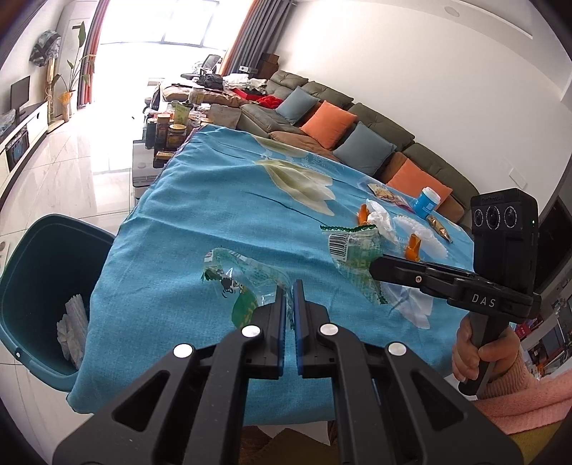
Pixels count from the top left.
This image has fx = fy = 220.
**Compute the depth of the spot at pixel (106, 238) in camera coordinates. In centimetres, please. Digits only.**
20.6

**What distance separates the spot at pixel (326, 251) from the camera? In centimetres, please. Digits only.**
26.1

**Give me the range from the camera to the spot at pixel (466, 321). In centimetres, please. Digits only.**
15.0

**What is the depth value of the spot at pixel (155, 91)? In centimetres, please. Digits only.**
110.2

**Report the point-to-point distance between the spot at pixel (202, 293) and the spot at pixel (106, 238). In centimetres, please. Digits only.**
17.4

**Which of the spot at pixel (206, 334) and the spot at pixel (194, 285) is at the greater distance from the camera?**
spot at pixel (194, 285)

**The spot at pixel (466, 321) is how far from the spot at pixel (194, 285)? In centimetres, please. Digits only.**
25.5

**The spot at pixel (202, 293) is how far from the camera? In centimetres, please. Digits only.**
15.8

